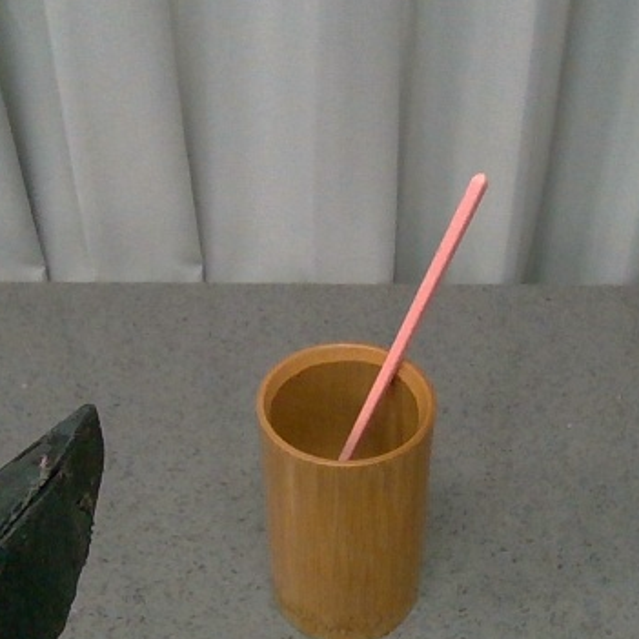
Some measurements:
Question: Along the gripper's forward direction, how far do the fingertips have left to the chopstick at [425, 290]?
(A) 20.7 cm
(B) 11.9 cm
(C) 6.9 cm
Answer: A

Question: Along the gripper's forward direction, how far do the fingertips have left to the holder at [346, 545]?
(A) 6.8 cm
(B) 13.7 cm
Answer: B

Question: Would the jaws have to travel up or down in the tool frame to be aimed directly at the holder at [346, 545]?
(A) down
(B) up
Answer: A

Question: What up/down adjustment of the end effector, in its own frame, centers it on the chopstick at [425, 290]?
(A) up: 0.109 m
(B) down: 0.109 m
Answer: B

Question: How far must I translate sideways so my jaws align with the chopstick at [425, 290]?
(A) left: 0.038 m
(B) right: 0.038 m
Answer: B

